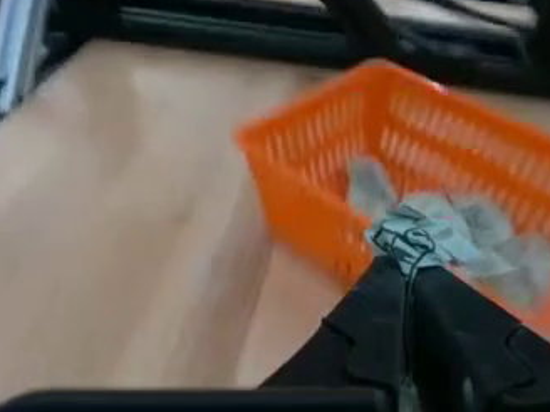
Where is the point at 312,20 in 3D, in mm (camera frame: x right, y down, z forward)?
(30, -145, 420)

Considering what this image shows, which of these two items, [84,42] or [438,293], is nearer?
[438,293]

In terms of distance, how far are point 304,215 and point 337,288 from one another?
0.040m

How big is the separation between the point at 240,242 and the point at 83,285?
72mm

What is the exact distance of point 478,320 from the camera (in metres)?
0.073

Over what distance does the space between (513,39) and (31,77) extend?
34.5cm

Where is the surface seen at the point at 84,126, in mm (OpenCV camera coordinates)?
(-113, -48, 343)

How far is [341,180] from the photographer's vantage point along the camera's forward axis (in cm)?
29.5

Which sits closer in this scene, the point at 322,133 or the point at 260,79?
the point at 322,133

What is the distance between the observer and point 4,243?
271mm

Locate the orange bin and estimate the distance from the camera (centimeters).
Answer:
(312,158), 27.4 centimeters

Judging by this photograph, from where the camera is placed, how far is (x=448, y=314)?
77 millimetres

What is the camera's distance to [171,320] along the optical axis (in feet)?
0.777

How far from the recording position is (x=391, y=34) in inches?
14.66

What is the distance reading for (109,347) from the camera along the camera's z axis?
228 mm

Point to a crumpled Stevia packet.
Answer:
(409,240)

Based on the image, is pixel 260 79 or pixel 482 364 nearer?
pixel 482 364

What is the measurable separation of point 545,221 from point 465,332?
0.218 metres

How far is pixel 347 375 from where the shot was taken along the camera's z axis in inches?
2.40
